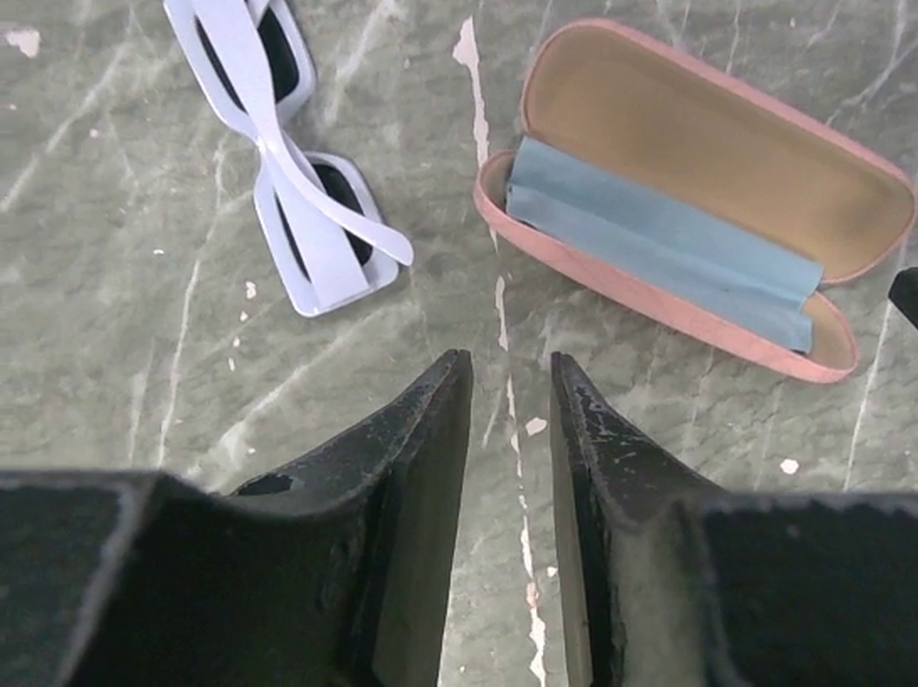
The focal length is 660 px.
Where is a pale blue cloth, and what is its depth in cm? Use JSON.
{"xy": [663, 241], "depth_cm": 27.3}
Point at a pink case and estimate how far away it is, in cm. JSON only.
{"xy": [614, 98], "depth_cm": 26.8}
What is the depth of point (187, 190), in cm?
26.7
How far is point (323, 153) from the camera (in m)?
0.274
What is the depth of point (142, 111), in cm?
26.7
